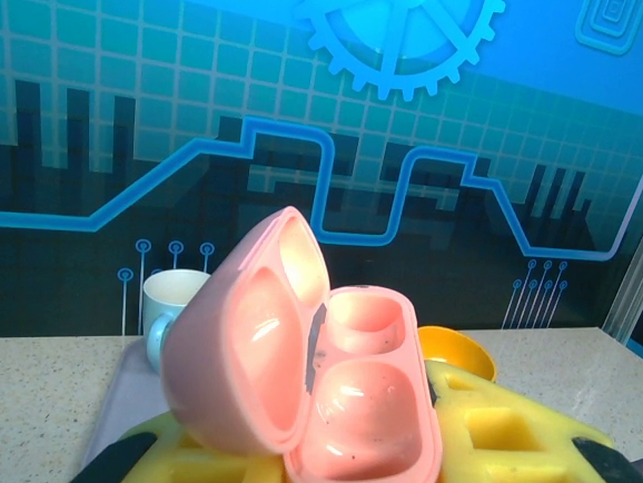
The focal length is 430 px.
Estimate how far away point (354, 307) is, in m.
0.10
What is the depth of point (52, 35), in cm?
42.0
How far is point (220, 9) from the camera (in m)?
0.46
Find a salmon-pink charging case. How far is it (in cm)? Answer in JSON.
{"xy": [280, 364], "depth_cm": 6.5}
